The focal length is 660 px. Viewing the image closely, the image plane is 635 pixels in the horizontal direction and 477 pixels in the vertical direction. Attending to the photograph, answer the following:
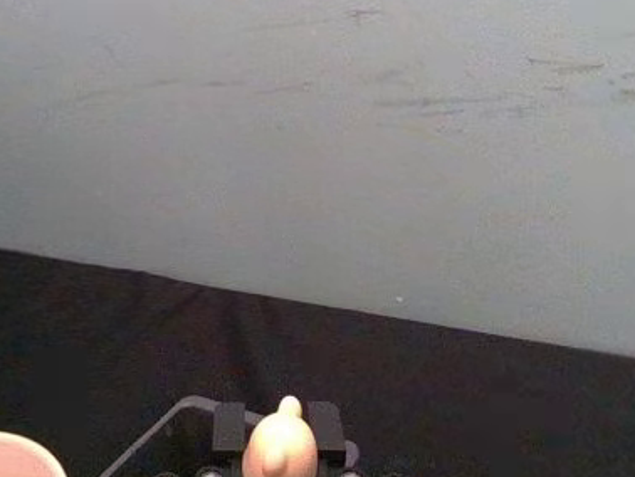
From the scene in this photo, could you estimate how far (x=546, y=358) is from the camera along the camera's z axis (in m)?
0.441

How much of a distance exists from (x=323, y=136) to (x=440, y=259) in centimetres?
12.0

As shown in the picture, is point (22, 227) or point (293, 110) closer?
point (293, 110)

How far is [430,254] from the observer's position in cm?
47.7

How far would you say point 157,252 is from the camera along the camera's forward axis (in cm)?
59.7

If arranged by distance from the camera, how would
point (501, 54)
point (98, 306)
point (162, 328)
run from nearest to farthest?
1. point (501, 54)
2. point (162, 328)
3. point (98, 306)

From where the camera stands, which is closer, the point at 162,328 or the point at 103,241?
the point at 162,328

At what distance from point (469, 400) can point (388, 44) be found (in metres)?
0.227

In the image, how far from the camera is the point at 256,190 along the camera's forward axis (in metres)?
0.521

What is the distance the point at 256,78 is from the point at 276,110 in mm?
28

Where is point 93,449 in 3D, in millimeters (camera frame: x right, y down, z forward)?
(-134, 126, 388)

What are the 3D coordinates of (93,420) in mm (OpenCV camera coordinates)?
(-143, 117, 414)

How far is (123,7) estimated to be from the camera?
50.5 centimetres

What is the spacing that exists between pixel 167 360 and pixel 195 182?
15.3 centimetres

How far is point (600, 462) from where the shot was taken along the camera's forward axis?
14.09 inches

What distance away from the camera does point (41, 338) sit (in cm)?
51.2

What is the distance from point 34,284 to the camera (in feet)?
1.973

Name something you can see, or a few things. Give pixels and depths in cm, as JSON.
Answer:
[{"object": "knob", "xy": [278, 457], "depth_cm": 13.5}]
